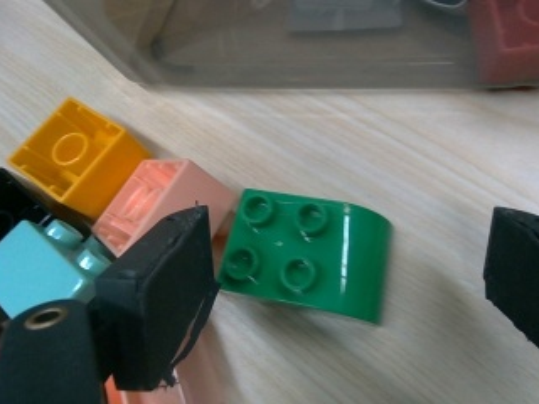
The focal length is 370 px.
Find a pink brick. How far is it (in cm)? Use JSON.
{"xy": [162, 197], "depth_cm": 9.8}
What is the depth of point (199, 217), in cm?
8.2
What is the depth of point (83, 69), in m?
0.17
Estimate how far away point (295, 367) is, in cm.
11.0
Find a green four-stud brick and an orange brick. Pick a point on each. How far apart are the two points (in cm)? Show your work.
Green four-stud brick: pixel (305, 253), depth ≈ 10.5 cm
Orange brick: pixel (76, 155), depth ≈ 13.2 cm
Difference across the image ≈ 9.0 cm
Depth difference = 13.2 - 10.5 = 2.7 cm
Total distance = √(difference across the image² + depth difference²) = √(9.0² + 2.7²) = 9.4 cm
